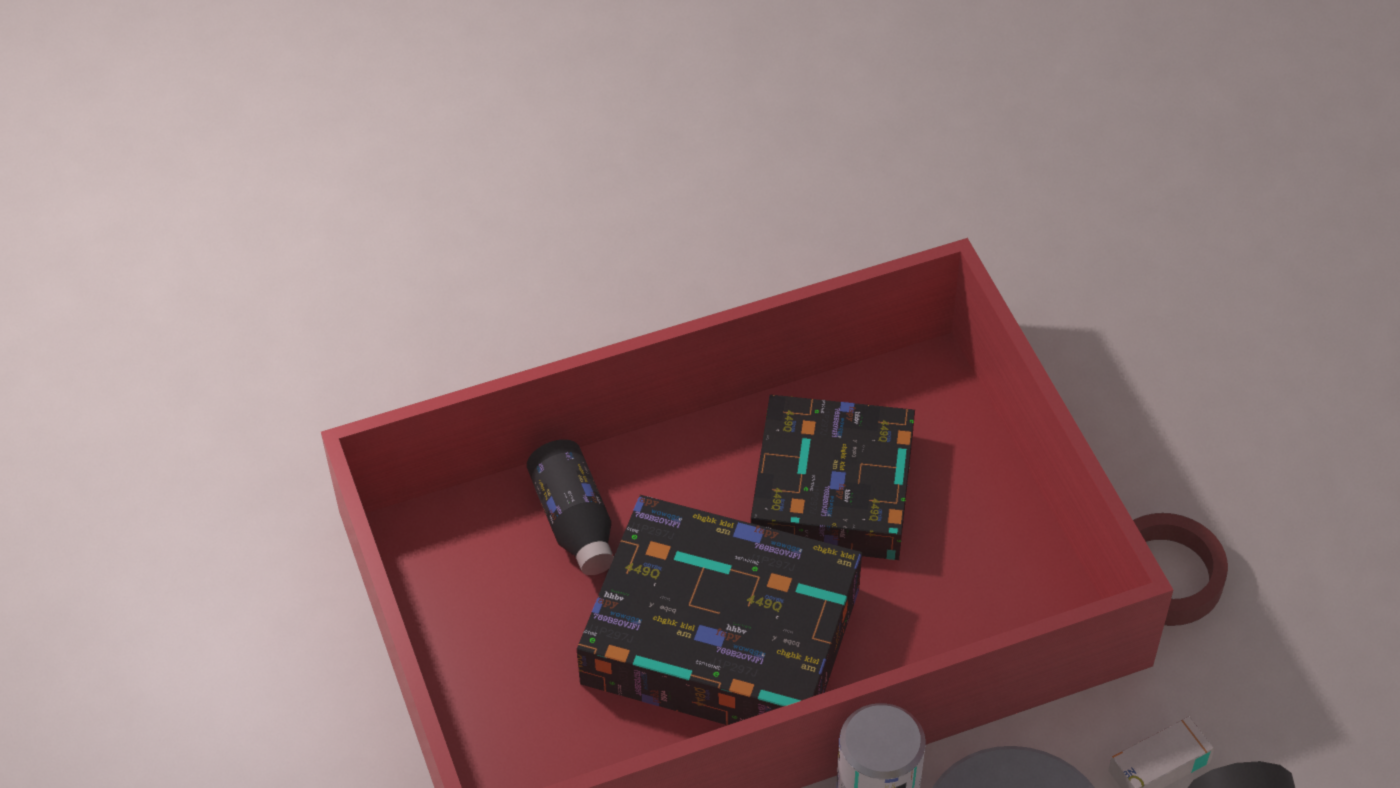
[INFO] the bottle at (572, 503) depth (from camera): 2.09 m
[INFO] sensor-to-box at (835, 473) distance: 2.11 m
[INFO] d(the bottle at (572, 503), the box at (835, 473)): 0.23 m
